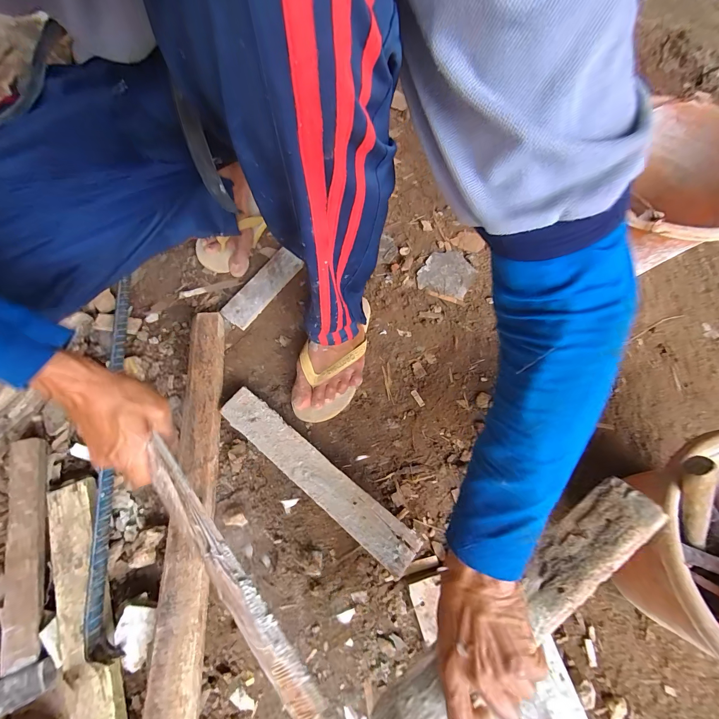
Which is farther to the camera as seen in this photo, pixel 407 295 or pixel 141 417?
pixel 407 295

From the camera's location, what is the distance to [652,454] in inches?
20.13

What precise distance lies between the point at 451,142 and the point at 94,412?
37.0 centimetres

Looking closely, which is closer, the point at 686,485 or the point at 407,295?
the point at 686,485

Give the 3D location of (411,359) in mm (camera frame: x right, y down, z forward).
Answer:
(93, 0, 577)

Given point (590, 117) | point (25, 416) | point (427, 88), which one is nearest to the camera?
point (590, 117)

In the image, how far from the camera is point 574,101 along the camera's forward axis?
0.160m

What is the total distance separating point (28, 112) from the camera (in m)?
0.357

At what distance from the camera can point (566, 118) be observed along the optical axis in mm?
163

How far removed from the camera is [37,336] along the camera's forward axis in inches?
11.04

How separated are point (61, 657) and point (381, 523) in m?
0.426

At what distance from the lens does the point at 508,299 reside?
0.234 meters

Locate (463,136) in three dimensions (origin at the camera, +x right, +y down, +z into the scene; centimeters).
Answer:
(6.2, -13.3, 19.3)

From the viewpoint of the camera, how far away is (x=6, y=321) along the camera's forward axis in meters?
0.269

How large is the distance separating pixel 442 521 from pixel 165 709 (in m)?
0.393

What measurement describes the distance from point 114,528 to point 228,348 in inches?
12.07

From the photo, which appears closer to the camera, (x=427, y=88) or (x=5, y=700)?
(x=427, y=88)

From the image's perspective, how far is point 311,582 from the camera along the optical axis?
0.449 metres

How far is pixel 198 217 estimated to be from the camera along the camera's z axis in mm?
542

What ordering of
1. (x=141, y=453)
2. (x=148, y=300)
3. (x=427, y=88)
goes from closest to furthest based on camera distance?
(x=427, y=88), (x=141, y=453), (x=148, y=300)

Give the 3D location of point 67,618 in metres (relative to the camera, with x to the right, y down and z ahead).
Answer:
(-0.370, 0.328, 0.409)

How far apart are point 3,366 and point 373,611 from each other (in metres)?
0.491

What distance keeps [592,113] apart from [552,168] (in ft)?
0.094
